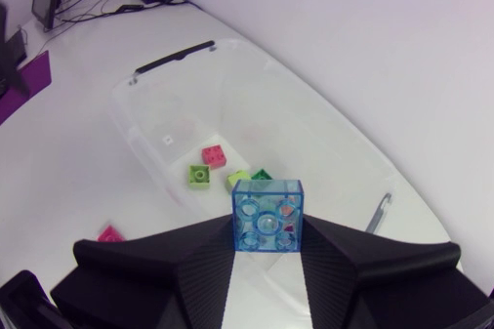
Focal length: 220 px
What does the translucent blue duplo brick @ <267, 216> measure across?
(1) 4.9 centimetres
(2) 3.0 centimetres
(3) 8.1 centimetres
2
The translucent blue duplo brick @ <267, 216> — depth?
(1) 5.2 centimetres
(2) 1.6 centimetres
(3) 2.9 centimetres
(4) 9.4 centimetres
4
